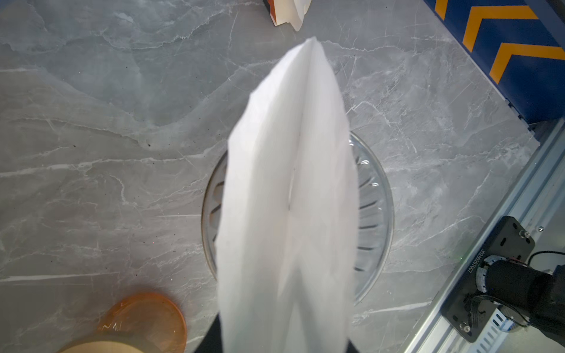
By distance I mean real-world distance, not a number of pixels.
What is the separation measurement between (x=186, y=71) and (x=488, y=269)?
0.539 m

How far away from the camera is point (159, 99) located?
26.6 cm

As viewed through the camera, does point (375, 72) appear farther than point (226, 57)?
Yes

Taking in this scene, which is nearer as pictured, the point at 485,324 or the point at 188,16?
the point at 188,16

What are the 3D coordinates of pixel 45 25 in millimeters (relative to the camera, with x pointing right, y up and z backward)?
(-309, 184, -243)

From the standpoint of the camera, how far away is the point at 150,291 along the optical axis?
0.258 meters

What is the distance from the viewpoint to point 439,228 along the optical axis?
33.8cm

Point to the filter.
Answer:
(291, 199)

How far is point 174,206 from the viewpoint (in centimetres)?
26.5

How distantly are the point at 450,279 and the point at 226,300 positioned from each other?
0.415m

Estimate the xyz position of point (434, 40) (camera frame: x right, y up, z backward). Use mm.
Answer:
(260, 218, -347)

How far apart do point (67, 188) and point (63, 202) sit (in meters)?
0.018

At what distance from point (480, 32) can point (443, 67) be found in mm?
126

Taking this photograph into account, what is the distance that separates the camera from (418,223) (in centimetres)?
33.1

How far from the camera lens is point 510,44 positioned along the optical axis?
1.207 ft

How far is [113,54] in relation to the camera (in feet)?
0.842

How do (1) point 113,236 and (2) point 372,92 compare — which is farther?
(2) point 372,92

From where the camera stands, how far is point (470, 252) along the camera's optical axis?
0.348 metres
